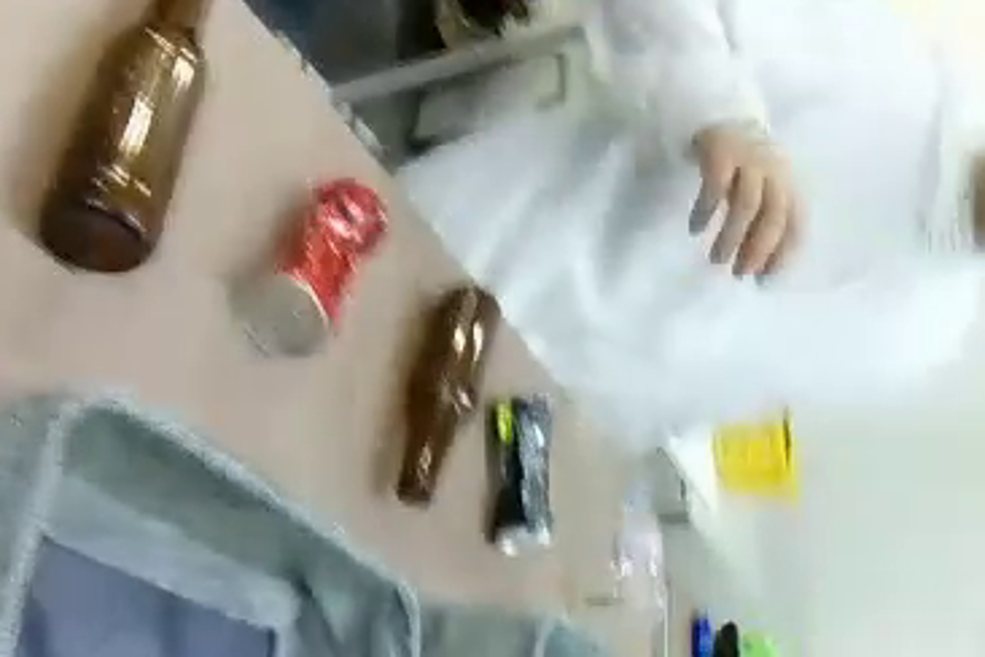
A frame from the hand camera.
Prompt: Tell me how far into the scene the brown bottle at (108, 203) sits, measured from the camera. (in inches) Leave out the unit.
Response: 15

Prompt: Quick one: depth of the red can at (294, 302)? (in inches) Leave out the unit.
Response: 20

